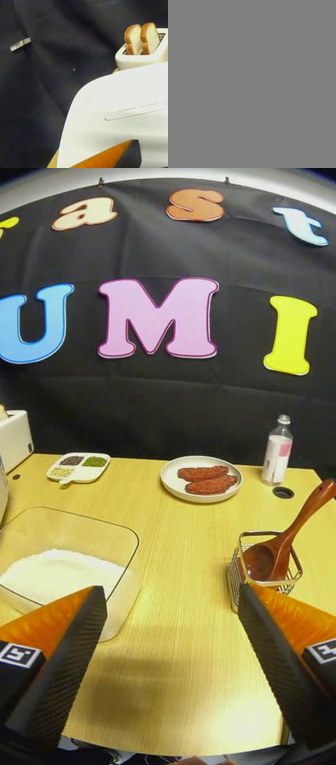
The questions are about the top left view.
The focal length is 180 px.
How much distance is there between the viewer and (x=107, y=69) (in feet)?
2.452

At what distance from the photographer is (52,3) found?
0.692 metres

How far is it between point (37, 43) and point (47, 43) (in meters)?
0.058

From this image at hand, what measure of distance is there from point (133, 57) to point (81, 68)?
15.59 inches

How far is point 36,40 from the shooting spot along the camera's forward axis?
2.632 ft

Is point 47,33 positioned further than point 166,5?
Yes

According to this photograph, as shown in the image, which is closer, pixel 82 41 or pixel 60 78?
pixel 82 41

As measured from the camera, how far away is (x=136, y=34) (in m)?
0.462

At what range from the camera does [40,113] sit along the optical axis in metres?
0.876

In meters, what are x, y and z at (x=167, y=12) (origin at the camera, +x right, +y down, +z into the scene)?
(0.252, -0.273, 0.485)

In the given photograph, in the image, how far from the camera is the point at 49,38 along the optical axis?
2.569ft

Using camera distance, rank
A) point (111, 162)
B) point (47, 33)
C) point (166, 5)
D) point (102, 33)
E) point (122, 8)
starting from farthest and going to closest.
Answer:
point (47, 33) → point (102, 33) → point (122, 8) → point (166, 5) → point (111, 162)

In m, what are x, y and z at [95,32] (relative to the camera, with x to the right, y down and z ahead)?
(0.037, -0.227, 0.680)

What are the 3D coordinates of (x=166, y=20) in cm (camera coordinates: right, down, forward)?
(25.7, -24.8, 50.2)

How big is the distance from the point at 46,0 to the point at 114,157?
2.486 ft

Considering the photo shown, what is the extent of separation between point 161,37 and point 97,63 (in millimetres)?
324

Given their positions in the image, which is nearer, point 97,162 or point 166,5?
point 97,162

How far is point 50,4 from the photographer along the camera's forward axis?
2.287ft

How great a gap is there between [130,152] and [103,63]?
0.627 metres

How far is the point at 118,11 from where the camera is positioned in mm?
576

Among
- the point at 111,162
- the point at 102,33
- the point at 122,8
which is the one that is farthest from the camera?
the point at 102,33

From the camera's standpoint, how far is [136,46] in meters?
0.461

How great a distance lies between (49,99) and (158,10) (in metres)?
0.687
